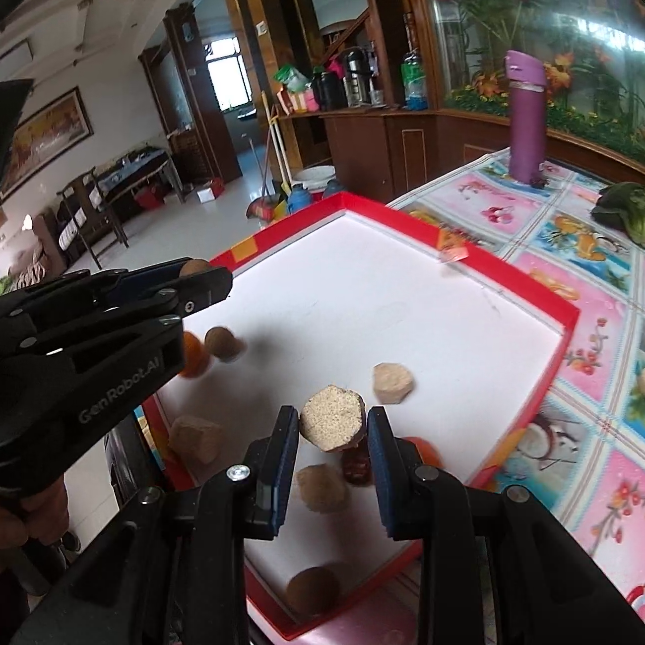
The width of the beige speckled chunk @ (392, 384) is 23 mm.
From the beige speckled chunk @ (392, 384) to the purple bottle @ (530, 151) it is 444 mm.
